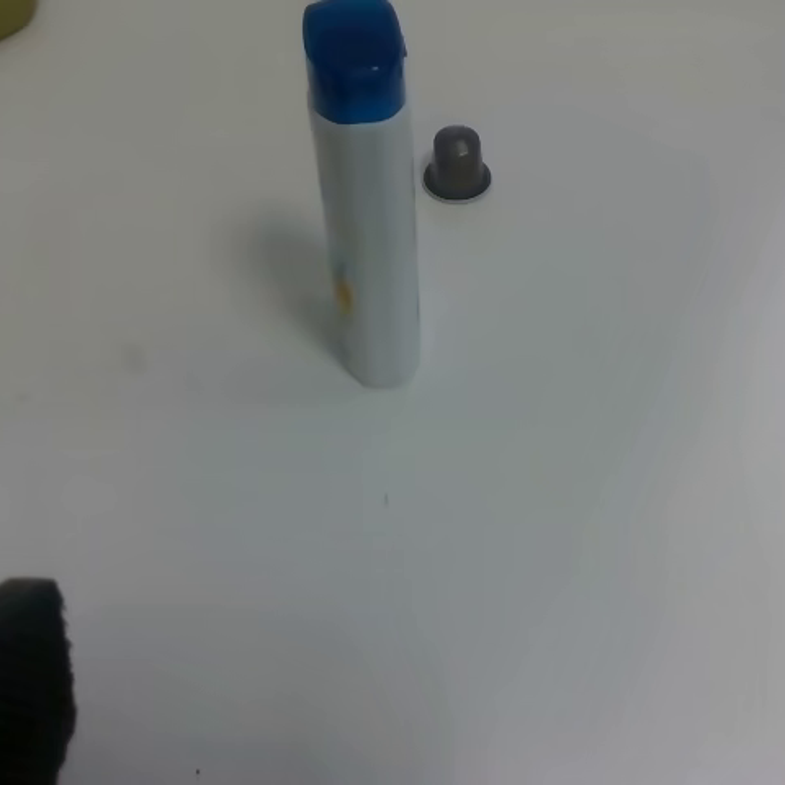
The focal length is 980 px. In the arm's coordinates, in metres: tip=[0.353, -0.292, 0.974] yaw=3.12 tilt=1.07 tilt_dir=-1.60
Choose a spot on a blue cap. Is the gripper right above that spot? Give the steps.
Blue cap: at (357, 66)
Where the gripper would land: below the picture
Offset right in the picture: about -0.038 m
Offset up in the picture: about 0.227 m
Picture right, in the arm's axes = (cos(yaw), sin(yaw)) = (cos(3.12), sin(3.12)) = (-1.000, 0.022)
Picture up, in the arm's axes = (-sin(yaw), cos(yaw)) = (-0.022, -1.000)
Move = offset right * picture right + offset up * picture up = -0.038 * (-1.000, 0.022) + 0.227 * (-0.022, -1.000) = (0.033, -0.228) m
New position = tip + move = (0.353, -0.292) + (0.033, -0.228) = (0.386, -0.520) m
Length of the move = sqrt(0.033^2 + (-0.228)^2) = 0.230 m
Lined up (within 0.02 m)? 0.230 >= 0.02, so no
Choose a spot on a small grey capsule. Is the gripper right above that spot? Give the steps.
Small grey capsule: at (457, 162)
Where the gripper would land: below the picture
Offset right in the picture: about -0.006 m
Offset up in the picture: about 0.356 m
Picture right, in the arm's axes = (cos(yaw), sin(yaw)) = (cos(3.12), sin(3.12)) = (-1.000, 0.022)
Picture up, in the arm's axes = (-sin(yaw), cos(yaw)) = (-0.022, -1.000)
Move = offset right * picture right + offset up * picture up = -0.006 * (-1.000, 0.022) + 0.356 * (-0.022, -1.000) = (-0.002, -0.356) m
New position = tip + move = (0.353, -0.292) + (-0.002, -0.356) = (0.351, -0.648) m
Length of the move = sqrt((-0.002)^2 + (-0.356)^2) = 0.356 m
Lined up (within 0.02 m)? 0.356 >= 0.02, so no
